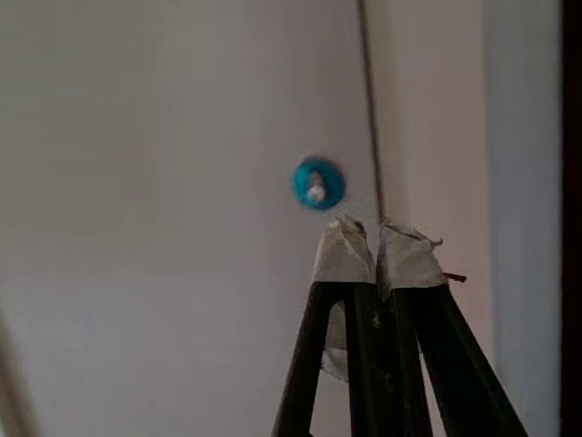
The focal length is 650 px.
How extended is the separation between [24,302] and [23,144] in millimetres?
198

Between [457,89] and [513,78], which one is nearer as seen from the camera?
[513,78]

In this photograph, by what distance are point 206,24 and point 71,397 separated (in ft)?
1.62

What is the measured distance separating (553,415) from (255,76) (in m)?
0.39

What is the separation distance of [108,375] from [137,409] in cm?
5.5

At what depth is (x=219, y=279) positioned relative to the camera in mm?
696

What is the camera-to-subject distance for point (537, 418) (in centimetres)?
37.7

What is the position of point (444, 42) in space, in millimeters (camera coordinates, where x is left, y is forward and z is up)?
(-119, 510, 133)

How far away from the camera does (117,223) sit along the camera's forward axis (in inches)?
28.37

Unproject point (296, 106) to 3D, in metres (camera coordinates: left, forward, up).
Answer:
(-0.006, 0.610, 0.100)

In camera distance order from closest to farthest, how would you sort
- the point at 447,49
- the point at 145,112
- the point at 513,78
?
the point at 513,78 < the point at 447,49 < the point at 145,112

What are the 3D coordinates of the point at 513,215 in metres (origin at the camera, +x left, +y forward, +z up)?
(-0.118, 0.344, 0.001)

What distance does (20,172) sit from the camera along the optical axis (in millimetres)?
744

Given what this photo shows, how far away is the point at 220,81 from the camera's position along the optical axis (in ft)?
2.06

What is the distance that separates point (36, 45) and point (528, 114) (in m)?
0.53

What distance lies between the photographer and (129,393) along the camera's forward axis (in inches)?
31.19

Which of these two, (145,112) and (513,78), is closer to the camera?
(513,78)

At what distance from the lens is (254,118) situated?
0.63 m

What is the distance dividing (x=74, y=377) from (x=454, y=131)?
560mm

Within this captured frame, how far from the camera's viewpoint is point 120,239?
0.73 metres

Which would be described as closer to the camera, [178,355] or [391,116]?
[391,116]

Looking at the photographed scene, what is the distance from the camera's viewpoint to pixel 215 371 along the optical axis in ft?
2.41

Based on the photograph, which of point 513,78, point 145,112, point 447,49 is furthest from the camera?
point 145,112
